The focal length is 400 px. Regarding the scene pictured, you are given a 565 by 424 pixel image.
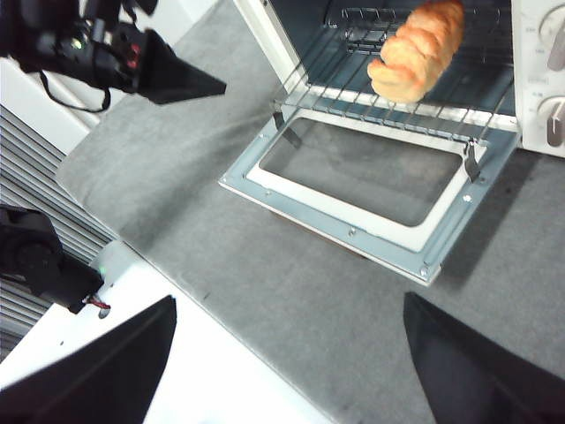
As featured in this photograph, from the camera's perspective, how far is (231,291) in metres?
0.45

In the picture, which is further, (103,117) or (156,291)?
(103,117)

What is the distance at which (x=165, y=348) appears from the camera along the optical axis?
11.2 cm

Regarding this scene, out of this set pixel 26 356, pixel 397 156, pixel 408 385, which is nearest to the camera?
pixel 408 385

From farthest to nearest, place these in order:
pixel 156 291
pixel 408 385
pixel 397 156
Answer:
pixel 156 291 → pixel 397 156 → pixel 408 385

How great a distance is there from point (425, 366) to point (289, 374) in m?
0.29

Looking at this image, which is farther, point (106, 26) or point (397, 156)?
point (397, 156)

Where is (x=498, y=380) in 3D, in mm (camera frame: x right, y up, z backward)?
(39, -32, -75)

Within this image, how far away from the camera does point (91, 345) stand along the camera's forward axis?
90 millimetres

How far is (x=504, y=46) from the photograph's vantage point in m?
0.41

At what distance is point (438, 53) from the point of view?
35.5 cm

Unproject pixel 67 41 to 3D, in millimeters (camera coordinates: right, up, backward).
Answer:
(-201, 153, -362)

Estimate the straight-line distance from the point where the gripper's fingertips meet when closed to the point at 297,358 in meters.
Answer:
0.27

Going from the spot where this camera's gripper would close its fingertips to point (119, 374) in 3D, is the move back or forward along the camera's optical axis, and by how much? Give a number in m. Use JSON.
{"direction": "back", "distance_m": 0.035}

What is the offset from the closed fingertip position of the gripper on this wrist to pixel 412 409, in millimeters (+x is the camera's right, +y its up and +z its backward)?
(94, -124, -186)

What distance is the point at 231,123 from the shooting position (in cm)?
63.1

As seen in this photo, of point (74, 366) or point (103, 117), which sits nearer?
point (74, 366)

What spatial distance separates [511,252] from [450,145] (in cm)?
11.3

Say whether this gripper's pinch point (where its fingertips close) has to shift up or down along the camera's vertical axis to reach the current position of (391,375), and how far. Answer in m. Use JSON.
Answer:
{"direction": "down", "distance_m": 0.106}

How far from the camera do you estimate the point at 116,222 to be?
2.023 feet

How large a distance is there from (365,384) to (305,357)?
6.2 cm

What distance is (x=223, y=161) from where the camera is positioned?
587 millimetres

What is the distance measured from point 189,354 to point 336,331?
6.60 inches

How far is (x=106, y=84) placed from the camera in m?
0.39

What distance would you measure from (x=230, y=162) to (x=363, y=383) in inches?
14.00

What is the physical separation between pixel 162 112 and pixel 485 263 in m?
0.61

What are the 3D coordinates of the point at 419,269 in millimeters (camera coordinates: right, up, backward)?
(105, -48, -322)
